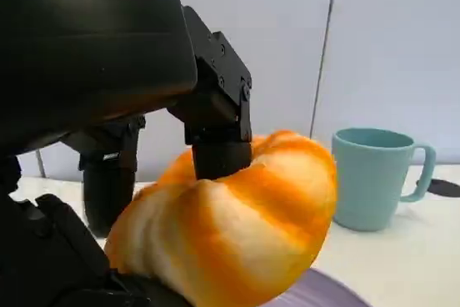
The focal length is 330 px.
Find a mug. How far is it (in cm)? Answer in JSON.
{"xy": [372, 178], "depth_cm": 33.4}
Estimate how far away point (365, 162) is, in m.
0.33
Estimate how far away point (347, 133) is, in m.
0.38
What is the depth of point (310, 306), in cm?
25.0
